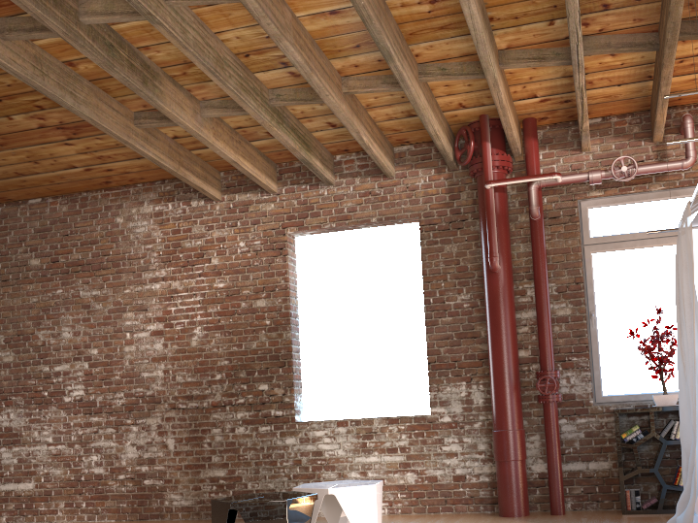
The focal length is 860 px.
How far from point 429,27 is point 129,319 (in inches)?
174

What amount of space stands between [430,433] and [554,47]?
3.41 metres

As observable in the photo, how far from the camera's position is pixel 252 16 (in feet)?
18.6

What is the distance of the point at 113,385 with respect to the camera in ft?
28.1

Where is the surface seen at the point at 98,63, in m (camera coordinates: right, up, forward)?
(-1.61, 1.26, 5.63)

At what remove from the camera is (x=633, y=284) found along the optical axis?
7.34 metres

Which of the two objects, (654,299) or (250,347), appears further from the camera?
(250,347)

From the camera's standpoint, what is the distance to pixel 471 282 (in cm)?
766

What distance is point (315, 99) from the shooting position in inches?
264

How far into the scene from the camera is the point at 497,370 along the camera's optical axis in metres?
7.17

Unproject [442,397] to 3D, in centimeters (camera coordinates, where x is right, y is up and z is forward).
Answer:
(84, -122, 757)

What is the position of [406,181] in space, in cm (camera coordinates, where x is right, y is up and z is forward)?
(53, 73, 799)

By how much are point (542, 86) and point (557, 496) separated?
131 inches

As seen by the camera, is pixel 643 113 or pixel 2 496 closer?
pixel 643 113

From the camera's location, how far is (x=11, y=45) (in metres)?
5.66

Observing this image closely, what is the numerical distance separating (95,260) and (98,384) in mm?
1273

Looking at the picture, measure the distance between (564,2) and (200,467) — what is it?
5.24 meters

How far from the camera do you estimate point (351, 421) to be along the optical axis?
778 cm

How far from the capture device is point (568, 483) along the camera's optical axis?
7.14m

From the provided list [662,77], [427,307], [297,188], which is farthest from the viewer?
[297,188]

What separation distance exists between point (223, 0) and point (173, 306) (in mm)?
3944

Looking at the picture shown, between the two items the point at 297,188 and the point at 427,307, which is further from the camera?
the point at 297,188

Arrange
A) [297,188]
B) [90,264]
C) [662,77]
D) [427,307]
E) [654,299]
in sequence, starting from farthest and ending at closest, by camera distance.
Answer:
[90,264] > [297,188] > [427,307] > [654,299] > [662,77]
